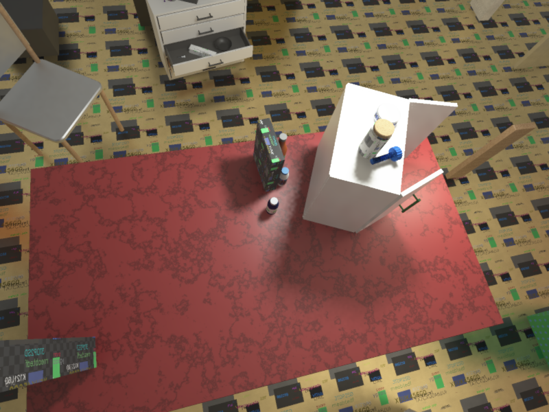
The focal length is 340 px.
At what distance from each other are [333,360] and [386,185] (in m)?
0.703

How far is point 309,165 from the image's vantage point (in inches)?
61.95

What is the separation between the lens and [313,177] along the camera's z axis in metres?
1.470

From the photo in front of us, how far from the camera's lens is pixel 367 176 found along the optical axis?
1.087 meters

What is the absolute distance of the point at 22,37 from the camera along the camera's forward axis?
180.1 cm

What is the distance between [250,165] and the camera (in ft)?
5.042

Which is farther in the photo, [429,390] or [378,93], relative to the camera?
[429,390]

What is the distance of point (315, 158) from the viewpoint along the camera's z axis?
62.37 inches

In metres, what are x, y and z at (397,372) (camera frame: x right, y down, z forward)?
(0.744, 1.005, 2.042)

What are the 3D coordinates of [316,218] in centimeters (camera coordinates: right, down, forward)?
(17.6, 5.4, 143.8)

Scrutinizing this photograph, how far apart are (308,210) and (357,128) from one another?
389mm

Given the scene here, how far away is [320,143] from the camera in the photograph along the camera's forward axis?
1.523 m

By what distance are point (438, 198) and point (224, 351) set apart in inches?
45.93

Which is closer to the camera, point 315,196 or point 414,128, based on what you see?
point 315,196

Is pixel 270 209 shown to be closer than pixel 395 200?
No

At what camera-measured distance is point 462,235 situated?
154.1 centimetres

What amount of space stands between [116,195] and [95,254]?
0.835ft
